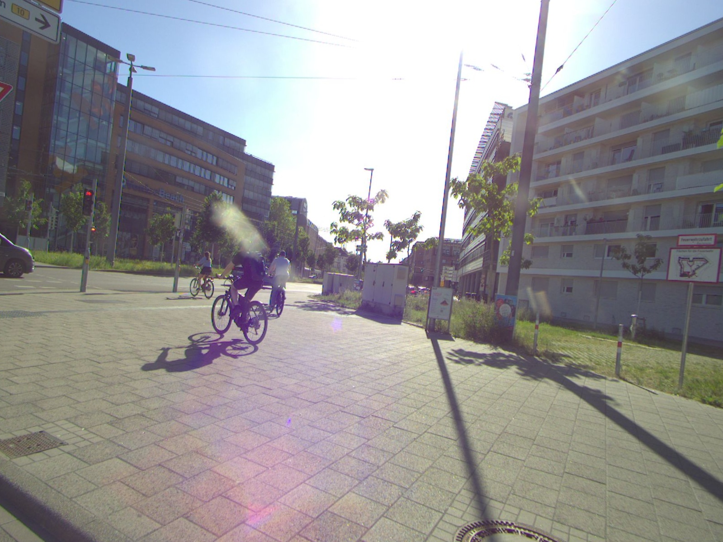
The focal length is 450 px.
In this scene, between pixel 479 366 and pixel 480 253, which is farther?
pixel 480 253

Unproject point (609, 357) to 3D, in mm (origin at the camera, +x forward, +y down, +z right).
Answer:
(11962, 2175, 6462)

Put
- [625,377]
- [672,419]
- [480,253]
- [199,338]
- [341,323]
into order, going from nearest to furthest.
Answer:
[672,419] < [199,338] < [625,377] < [341,323] < [480,253]

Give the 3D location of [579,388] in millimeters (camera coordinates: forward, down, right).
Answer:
(7036, 1758, 3365)

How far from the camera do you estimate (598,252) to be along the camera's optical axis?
39.5m

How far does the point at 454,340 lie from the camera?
11.5 meters

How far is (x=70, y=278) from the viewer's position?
732 inches

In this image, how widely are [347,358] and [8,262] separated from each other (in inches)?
569

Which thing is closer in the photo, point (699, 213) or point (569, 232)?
point (699, 213)

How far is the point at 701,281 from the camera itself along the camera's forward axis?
26.0ft

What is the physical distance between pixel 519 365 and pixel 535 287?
40.2m

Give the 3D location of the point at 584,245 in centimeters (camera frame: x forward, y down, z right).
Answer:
(4056, -218, 1964)

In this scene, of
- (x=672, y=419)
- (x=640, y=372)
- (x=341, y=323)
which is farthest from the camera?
(x=341, y=323)

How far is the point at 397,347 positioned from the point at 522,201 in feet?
18.6

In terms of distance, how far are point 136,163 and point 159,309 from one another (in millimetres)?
70680

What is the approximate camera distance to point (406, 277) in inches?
655

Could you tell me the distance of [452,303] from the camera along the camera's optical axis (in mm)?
13012

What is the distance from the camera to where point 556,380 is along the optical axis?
7.58 m

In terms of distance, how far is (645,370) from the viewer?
384 inches

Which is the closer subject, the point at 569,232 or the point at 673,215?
the point at 673,215

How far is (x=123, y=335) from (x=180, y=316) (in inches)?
122

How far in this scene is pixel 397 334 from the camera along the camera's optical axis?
1160 centimetres

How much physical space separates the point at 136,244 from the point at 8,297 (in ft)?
228
